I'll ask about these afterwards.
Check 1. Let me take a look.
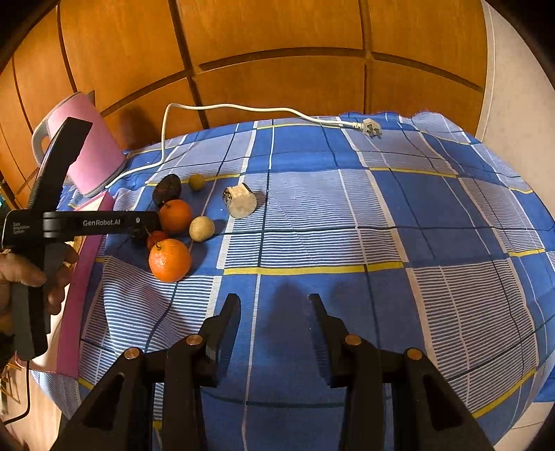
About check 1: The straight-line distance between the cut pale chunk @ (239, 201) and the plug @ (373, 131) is 0.285 meters.
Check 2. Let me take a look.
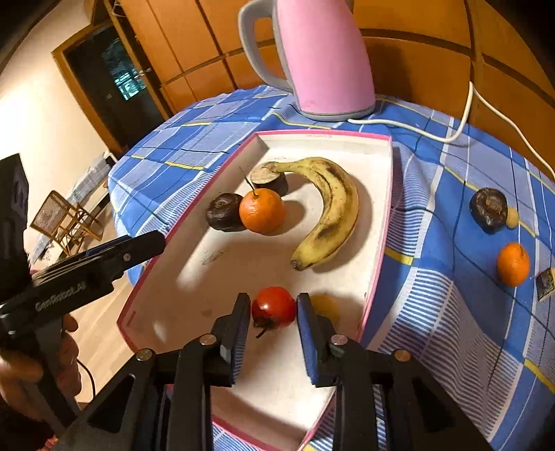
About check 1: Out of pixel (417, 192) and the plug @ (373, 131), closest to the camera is pixel (417, 192).
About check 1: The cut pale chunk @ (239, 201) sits 0.213 meters from the camera.
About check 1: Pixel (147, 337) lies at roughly 0.131 meters from the camera.
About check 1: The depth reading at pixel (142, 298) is 0.164 meters.
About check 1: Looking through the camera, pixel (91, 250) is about 0.208 meters away.
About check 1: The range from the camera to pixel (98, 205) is 0.276 meters.
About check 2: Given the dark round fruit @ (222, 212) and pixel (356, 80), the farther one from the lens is pixel (356, 80).
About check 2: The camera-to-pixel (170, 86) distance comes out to 0.894 meters.
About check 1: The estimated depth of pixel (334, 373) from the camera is 0.065 meters.
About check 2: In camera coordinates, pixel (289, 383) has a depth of 0.118 meters.
